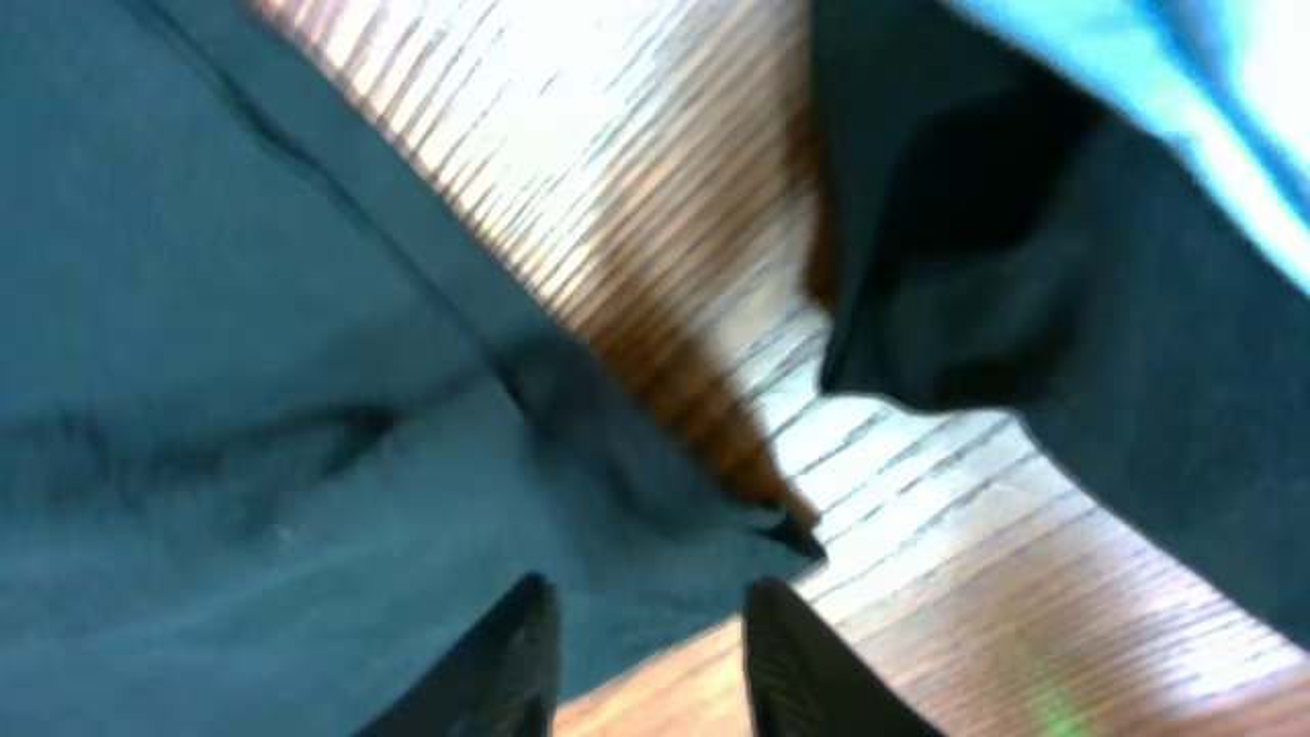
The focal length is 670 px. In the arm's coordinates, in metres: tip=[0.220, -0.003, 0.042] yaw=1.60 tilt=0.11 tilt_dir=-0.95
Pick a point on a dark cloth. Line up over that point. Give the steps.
Dark cloth: at (320, 441)
Where the gripper would land: (673, 416)
Gap right in the image ≈ -0.080 m
Gap up in the image ≈ -0.011 m
Image right, in the arm's axes = (cos(yaw), sin(yaw)) = (cos(1.60), sin(1.60)) = (-0.029, 1.000)
Image up, in the arm's axes = (-sin(yaw), cos(yaw)) = (-1.000, -0.029)
Move = gap right * image right + gap up * image up = -0.080 * (-0.029, 1.000) + (-0.011) * (-1.000, -0.029) = (0.013, -0.080) m
Goal = tip + move = (0.220, -0.003) + (0.013, -0.080) = (0.233, -0.083) m
Length of the move = sqrt(0.013^2 + (-0.080)^2) = 0.081 m
Lined up before moving (within 0.02 m)? 0.081 >= 0.02, so no
